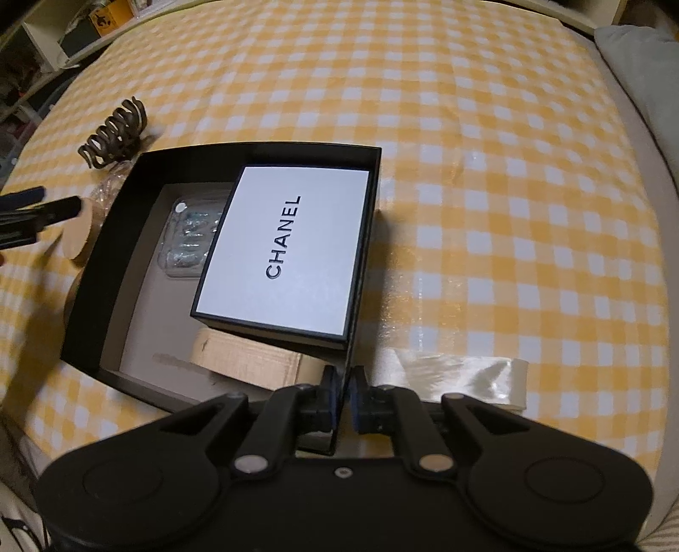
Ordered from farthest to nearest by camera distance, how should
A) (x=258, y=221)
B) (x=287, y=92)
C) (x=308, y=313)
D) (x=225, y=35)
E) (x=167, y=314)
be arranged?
(x=225, y=35) > (x=287, y=92) > (x=167, y=314) > (x=258, y=221) > (x=308, y=313)

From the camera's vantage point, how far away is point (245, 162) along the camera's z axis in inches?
8.17

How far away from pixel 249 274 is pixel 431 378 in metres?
0.131

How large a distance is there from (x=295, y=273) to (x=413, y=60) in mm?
297

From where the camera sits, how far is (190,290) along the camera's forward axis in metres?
0.226

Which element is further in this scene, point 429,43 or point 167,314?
point 429,43

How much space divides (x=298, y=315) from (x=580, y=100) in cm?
42.1

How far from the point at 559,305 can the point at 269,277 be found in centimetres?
21.0

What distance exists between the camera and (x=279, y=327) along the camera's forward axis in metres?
0.166

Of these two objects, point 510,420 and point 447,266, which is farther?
point 447,266

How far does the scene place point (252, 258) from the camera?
0.181 meters

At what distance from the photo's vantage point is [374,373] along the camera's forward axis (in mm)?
201

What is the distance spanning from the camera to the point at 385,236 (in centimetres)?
23.1

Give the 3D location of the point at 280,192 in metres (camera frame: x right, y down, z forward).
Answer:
(-0.043, -0.066, 0.195)

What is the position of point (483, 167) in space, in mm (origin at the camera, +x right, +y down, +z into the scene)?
(118, -111, 242)

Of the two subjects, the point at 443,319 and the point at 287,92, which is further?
the point at 287,92

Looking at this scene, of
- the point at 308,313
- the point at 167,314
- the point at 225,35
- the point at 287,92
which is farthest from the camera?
the point at 225,35

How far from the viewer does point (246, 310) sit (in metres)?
0.171

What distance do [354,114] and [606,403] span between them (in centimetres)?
33.9

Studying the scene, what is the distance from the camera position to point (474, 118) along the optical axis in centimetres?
25.7

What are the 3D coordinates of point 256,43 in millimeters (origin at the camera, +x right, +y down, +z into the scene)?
(-121, -337, 313)

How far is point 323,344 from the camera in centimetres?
17.3

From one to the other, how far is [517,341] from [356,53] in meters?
0.351
